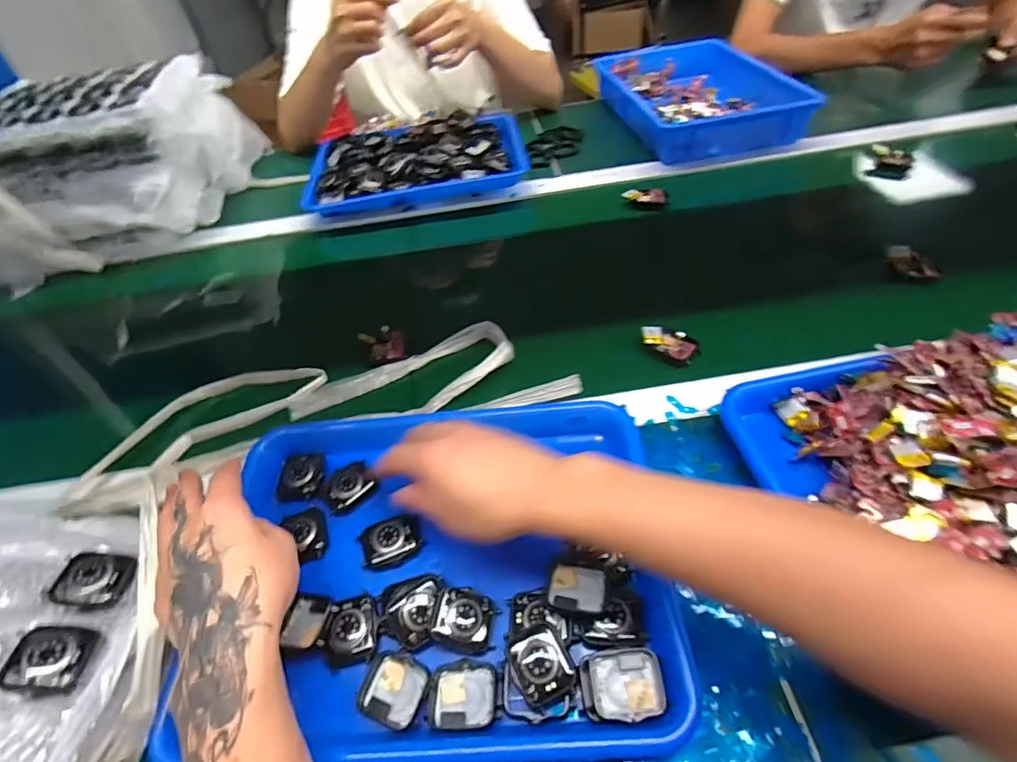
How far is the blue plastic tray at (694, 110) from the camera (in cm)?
86.4
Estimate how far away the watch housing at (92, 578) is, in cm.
33.5
